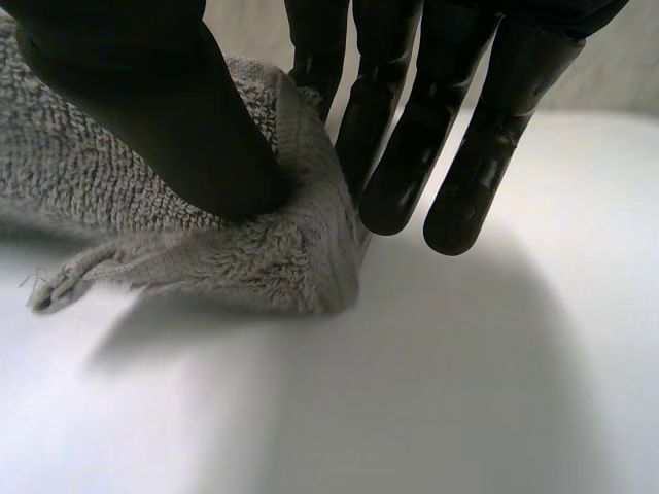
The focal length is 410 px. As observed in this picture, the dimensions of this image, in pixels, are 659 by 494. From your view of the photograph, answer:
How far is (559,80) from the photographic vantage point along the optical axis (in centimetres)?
56.8

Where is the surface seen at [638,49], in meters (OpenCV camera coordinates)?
(0.422, -0.261, 0.542)

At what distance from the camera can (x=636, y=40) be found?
1.763 feet

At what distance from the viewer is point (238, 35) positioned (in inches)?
23.38

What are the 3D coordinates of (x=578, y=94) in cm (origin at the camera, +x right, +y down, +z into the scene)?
(36.0, -21.4, 57.4)

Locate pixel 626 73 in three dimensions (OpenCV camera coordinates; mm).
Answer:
(415, -235, 555)

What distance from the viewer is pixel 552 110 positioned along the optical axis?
0.585 metres

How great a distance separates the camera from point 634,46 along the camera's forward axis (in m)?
0.541

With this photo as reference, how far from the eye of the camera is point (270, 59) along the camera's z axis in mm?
603

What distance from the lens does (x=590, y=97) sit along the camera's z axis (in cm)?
57.4

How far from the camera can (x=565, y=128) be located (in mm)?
523

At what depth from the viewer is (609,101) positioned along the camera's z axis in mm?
573
